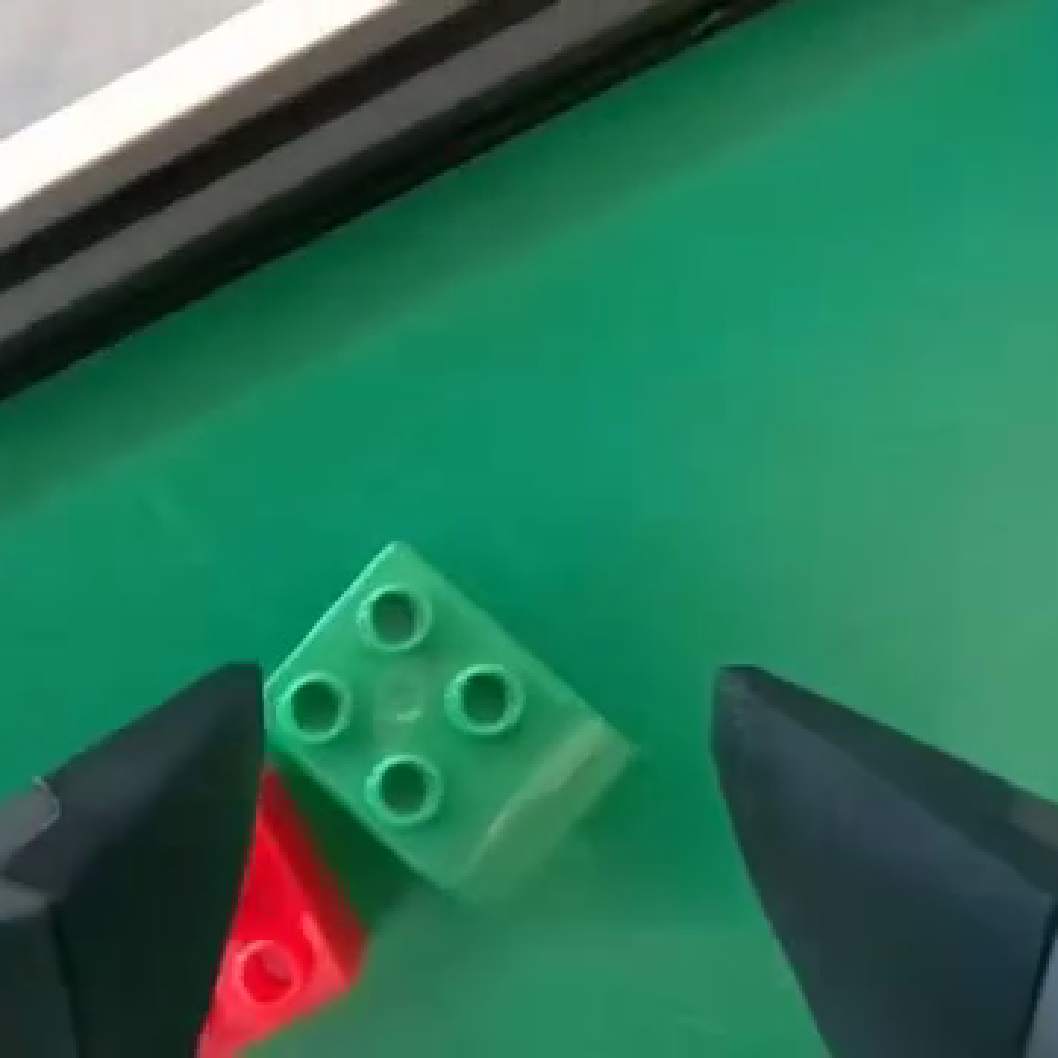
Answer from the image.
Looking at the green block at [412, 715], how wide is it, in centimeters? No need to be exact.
about 3 centimeters
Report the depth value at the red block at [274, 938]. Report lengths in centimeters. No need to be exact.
about 13 centimeters
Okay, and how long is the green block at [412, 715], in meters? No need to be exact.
about 0.05 meters
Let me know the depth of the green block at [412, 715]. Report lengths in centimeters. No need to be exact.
about 13 centimeters
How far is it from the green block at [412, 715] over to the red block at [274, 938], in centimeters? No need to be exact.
about 4 centimeters
